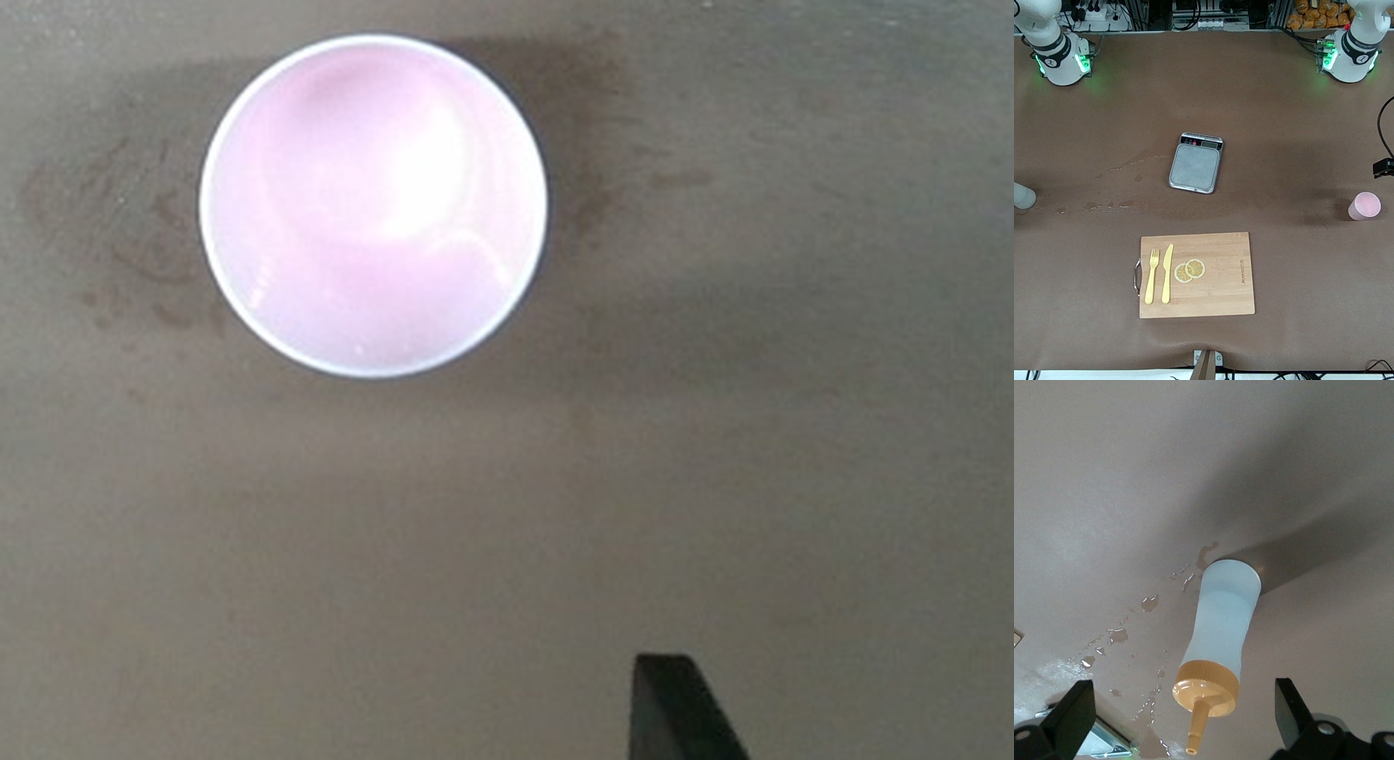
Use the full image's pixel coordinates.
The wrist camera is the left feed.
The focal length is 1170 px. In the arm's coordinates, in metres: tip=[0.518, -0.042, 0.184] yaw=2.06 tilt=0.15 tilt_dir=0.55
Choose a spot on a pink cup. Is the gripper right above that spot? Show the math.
Pink cup: pixel (375, 206)
Going straight down, the gripper lands at: (321, 333)
Gap right in the picture ~ 0.017 m
Gap up in the picture ~ 0.041 m
Picture right, in the arm's axes = (cos(yaw), sin(yaw)) = (cos(2.06), sin(2.06)) = (-0.470, 0.883)
Picture up, in the arm's axes = (-sin(yaw), cos(yaw)) = (-0.883, -0.470)
Move = gap right * picture right + gap up * picture up = 0.017 * (-0.470, 0.883) + 0.041 * (-0.883, -0.470) = (-0.044, -0.004) m
Goal = tip + move = (0.518, -0.042) + (-0.044, -0.004) = (0.474, -0.046) m
Distance to move = sqrt((-0.044)**2 + (-0.004)**2) = 0.044 m
Lined up (within 0.02 m)? 0.044 >= 0.02, so no
